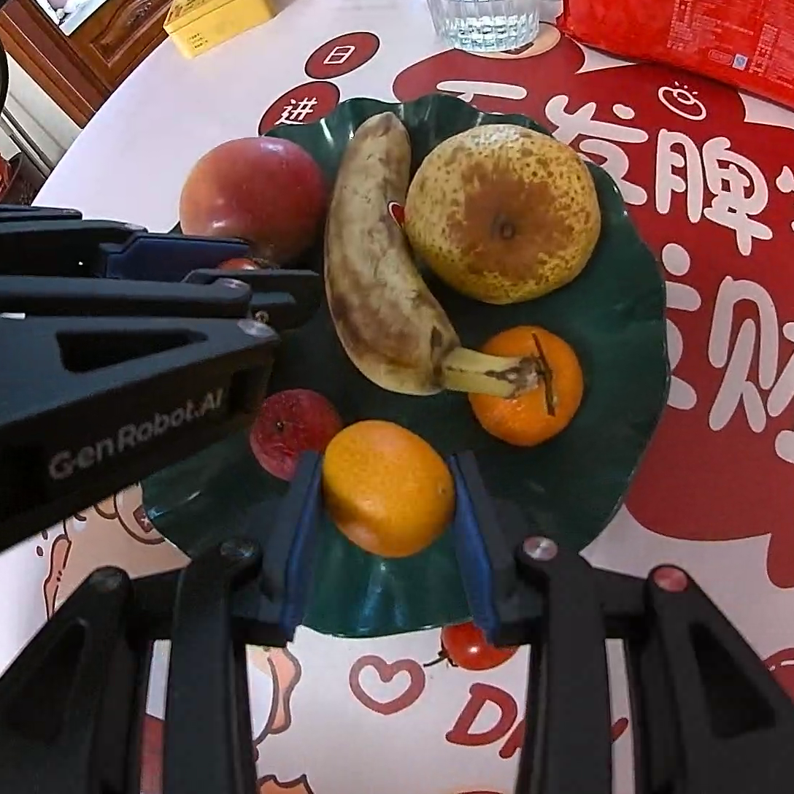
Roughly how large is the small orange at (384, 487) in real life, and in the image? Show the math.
True size: about 3.0 cm
Edge pixels: (341, 531), (428, 444)
Apparent size = sqrt((428 - 341)^2 + (531 - 444)^2) = 123 px
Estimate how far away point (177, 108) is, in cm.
31.1
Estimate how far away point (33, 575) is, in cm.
19.5
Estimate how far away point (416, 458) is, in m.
0.10
